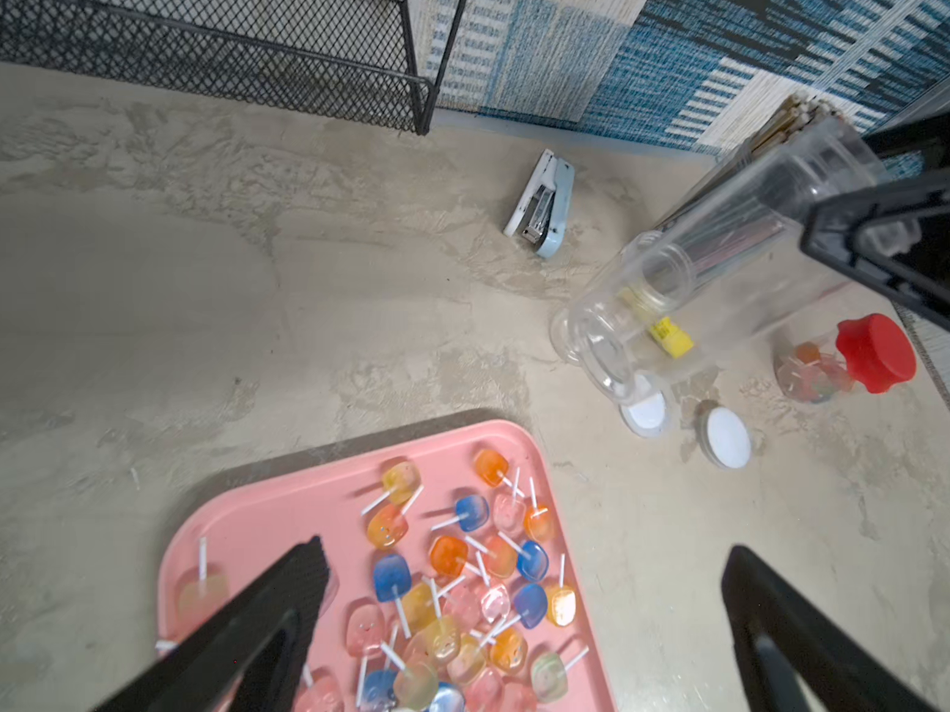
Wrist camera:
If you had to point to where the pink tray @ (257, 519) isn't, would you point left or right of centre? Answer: right
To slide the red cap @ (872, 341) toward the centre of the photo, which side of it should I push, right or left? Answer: right
